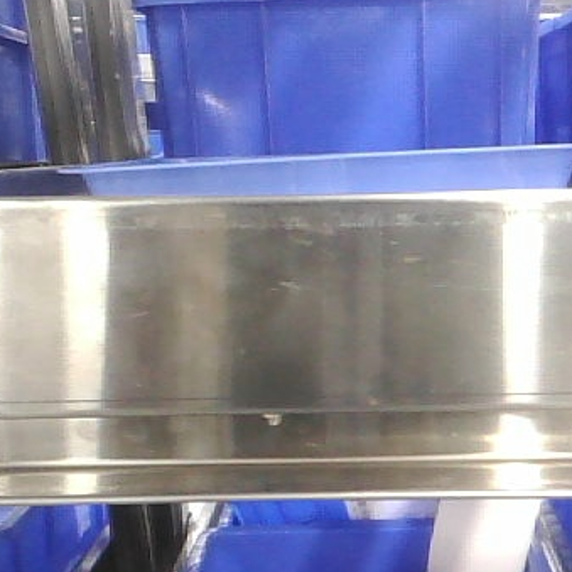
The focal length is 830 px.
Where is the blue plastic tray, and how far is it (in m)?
(478, 169), 0.490 m
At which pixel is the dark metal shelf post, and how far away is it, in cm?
(81, 32), 95.8 cm
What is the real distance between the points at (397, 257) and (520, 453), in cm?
9.2
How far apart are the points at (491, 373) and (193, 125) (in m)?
0.559
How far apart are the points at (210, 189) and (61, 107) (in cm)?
64.0
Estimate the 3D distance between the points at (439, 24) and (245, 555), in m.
0.555
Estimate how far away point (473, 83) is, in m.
0.728
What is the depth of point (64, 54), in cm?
96.2
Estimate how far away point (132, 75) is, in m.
0.980
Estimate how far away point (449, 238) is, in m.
0.252
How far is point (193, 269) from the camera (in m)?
0.255
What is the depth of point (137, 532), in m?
1.240
